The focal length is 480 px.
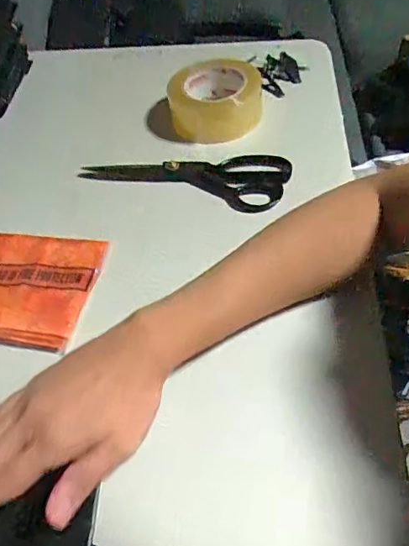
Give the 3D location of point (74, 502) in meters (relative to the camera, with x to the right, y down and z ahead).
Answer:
(-0.081, 0.143, 0.307)

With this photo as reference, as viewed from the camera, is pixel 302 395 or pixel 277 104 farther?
pixel 277 104

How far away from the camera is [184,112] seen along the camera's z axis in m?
0.581

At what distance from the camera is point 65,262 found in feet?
1.582

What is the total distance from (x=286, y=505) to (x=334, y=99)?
48.6cm

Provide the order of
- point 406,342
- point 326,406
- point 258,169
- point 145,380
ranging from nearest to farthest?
1. point 145,380
2. point 326,406
3. point 258,169
4. point 406,342

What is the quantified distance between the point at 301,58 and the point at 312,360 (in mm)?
465

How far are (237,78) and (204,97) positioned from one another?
5.2cm

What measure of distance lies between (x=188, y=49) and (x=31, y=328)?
0.502 metres

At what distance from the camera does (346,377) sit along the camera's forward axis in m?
0.436

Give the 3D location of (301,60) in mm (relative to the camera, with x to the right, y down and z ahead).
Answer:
(141, -307, 682)

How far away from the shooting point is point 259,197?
52.1 cm

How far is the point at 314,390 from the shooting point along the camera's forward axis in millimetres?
424

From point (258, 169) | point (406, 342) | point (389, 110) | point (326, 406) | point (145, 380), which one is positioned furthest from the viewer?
point (389, 110)

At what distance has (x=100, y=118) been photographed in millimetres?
906

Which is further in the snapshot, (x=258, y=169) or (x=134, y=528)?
(x=258, y=169)

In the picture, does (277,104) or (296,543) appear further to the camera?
(277,104)

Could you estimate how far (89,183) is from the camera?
574 mm

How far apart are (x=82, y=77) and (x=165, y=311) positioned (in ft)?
2.027

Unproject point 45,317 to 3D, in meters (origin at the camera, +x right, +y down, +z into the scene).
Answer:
(-0.145, 0.041, 0.444)

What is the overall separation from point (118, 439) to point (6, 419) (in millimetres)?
84

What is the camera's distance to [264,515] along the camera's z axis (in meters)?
0.376

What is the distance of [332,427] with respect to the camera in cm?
41.2
